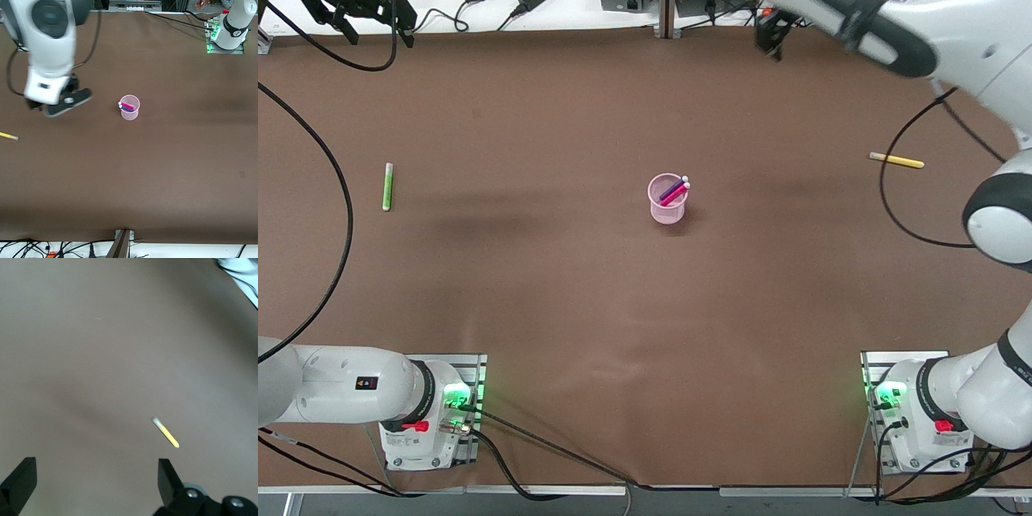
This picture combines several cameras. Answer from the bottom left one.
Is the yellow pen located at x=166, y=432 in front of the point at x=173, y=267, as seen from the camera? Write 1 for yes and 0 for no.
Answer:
0
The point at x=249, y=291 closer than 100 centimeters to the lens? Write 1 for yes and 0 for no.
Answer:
1
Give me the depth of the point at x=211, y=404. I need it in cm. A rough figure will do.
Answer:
Roughly 67 centimeters.
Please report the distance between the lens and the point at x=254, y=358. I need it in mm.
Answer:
I'd say 671 millimeters.
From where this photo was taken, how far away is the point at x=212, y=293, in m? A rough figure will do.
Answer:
Approximately 0.57 meters.
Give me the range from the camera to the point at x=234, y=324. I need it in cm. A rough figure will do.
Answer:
Looks like 62 centimeters.
